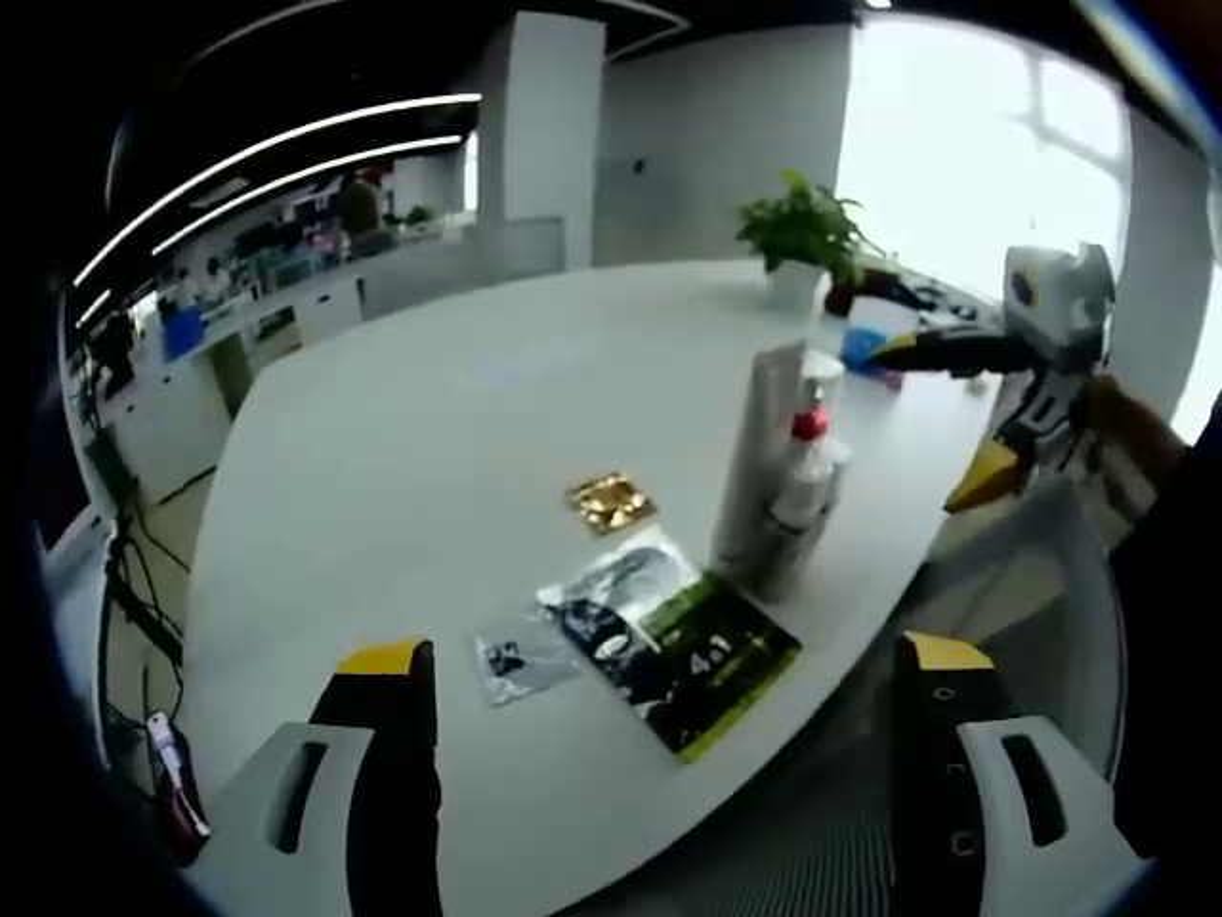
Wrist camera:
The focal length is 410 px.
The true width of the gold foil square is 62 mm.
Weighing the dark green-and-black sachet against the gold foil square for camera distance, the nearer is the dark green-and-black sachet.
